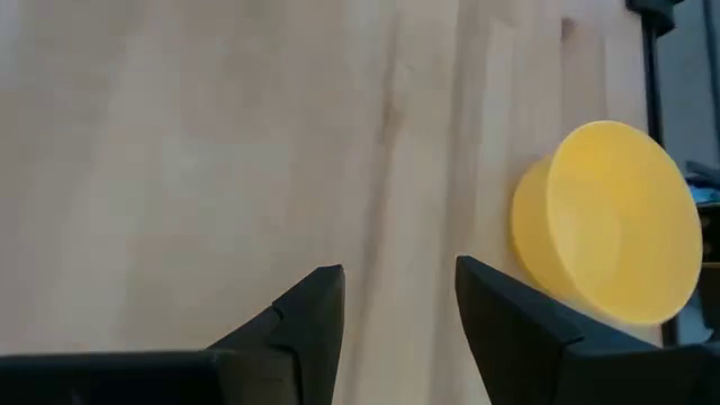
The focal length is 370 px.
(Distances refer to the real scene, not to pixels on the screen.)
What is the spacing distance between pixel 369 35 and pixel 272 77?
0.243 ft

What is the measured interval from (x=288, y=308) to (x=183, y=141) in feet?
0.490

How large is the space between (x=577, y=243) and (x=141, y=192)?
0.895 ft

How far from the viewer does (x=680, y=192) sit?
0.233 metres

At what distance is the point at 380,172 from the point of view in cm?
22.1

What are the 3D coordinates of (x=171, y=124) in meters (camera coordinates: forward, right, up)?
(0.188, -0.100, 0.042)

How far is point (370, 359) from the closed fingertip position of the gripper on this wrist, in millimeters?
106

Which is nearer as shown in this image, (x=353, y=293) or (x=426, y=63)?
(x=353, y=293)

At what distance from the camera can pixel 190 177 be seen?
18.6 cm

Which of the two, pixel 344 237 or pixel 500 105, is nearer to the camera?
pixel 344 237

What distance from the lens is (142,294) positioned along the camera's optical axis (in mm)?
168

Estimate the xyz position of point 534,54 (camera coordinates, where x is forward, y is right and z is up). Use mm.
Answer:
(287, 137, 120)

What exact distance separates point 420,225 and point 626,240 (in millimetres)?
157

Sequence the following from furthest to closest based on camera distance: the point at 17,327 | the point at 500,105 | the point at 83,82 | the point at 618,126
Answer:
the point at 500,105, the point at 618,126, the point at 83,82, the point at 17,327

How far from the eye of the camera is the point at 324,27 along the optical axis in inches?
9.08

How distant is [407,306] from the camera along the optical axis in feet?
0.683

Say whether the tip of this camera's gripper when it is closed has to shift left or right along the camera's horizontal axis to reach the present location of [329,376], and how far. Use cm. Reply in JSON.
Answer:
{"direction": "left", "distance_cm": 1.8}

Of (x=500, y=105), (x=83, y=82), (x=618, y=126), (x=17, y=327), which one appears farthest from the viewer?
(x=500, y=105)

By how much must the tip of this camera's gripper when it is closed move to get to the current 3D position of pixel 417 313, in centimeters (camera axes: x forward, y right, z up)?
(9.9, 2.1, -4.3)

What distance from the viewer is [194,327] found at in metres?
0.172

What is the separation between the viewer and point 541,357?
6.3 cm

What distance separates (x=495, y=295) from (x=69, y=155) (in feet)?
0.642

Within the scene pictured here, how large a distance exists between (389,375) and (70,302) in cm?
15.6

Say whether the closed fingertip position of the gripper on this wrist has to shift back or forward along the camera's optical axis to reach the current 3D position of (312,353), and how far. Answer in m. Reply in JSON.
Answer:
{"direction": "back", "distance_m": 0.042}

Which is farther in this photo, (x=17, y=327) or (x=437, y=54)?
(x=437, y=54)

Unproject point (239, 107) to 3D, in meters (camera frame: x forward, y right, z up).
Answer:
(0.202, -0.069, 0.055)

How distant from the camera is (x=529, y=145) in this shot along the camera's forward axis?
26.4cm
